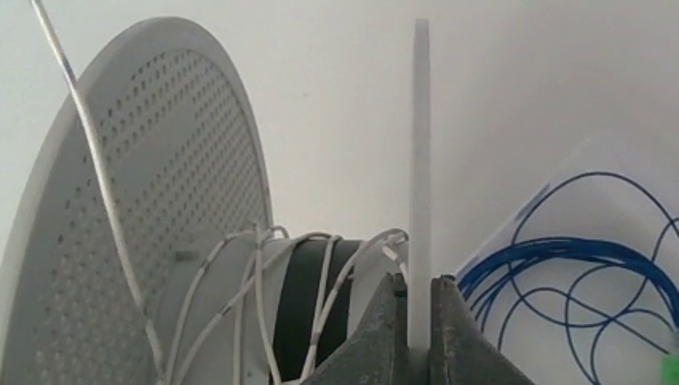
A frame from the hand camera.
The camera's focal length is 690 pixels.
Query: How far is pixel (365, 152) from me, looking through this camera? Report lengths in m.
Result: about 0.427 metres
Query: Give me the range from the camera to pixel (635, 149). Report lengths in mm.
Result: about 408 millimetres
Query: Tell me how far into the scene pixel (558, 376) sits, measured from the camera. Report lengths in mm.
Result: about 368 millimetres
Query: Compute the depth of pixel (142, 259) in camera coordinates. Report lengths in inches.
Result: about 5.9 inches
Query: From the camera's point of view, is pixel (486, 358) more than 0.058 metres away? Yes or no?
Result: yes
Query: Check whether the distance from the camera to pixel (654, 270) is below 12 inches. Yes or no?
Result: no
